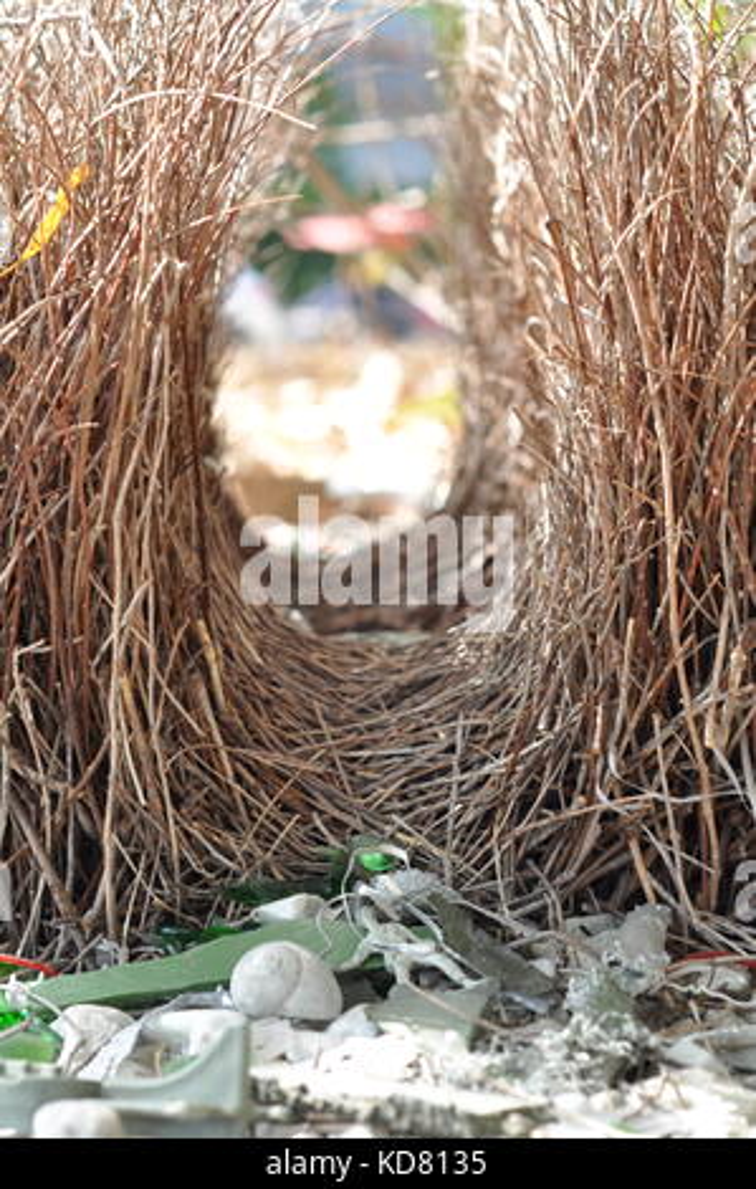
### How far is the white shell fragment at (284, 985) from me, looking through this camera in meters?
About 0.623 meters.

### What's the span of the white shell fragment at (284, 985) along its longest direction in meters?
It measures roughly 0.026 meters.

